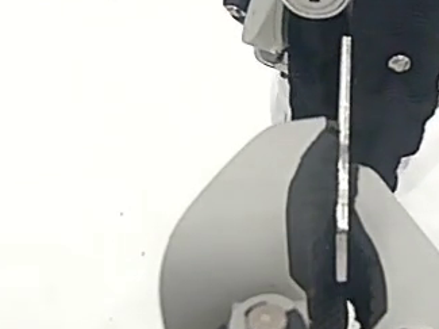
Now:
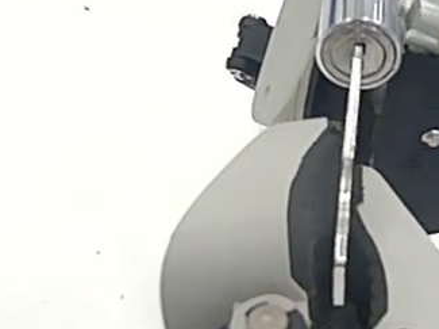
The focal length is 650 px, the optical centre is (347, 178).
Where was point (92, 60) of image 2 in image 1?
[119, 41]
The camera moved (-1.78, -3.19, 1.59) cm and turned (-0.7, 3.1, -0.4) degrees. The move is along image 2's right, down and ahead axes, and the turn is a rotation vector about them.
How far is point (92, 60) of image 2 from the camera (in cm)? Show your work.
Same point in image 1: (119, 41)
Lens distortion: small
Corrected for the turn = (119, 41) rotated by (0.7, -3.1, 0.4) degrees = (79, 28)
Shift in y = 28 - 60 = -32 px
Pixels from centre = 28 - 178 = -150 px
Depth = (focal length * move down - pixels from centre * move ahead) / shift = (650 * (-3.19) - (-150) * 1.59) / (-32) = (-2073.5 - (-238.5)) / (-32) = -1835 / (-32) = 57.3 cm
